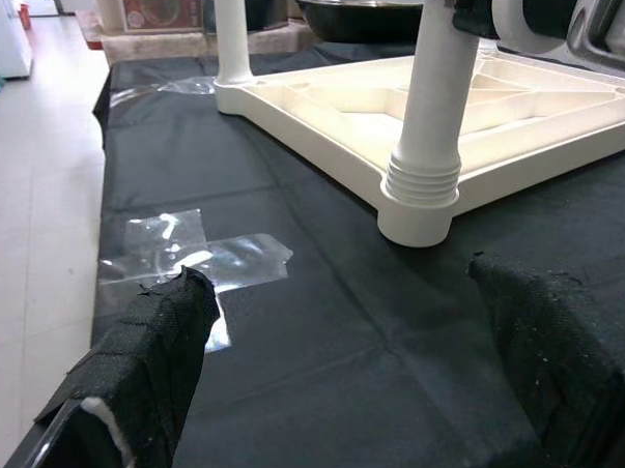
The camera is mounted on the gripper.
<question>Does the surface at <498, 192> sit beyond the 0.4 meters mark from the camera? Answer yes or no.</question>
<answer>No</answer>
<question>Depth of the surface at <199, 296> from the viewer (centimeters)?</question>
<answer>9 centimeters or so.</answer>
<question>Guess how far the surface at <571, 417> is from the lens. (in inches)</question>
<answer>The surface at <571, 417> sits about 3 inches away.</answer>
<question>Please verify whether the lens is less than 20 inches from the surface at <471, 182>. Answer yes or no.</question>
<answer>Yes</answer>
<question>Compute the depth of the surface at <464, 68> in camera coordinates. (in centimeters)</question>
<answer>Approximately 23 centimeters.</answer>
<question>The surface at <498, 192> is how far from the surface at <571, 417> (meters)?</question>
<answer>Just about 0.30 meters.</answer>
